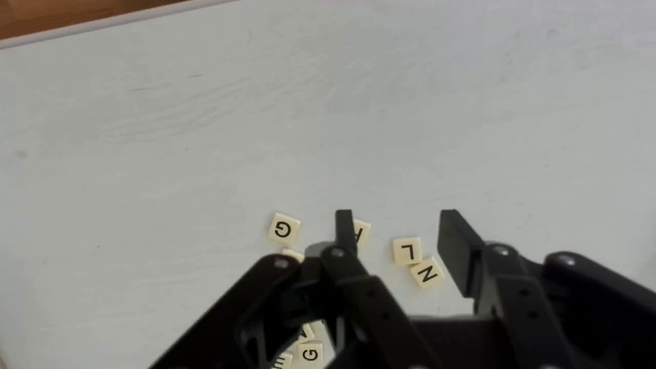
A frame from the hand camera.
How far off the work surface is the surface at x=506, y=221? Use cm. approximately 0.0 cm
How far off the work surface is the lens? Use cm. approximately 23.7 cm
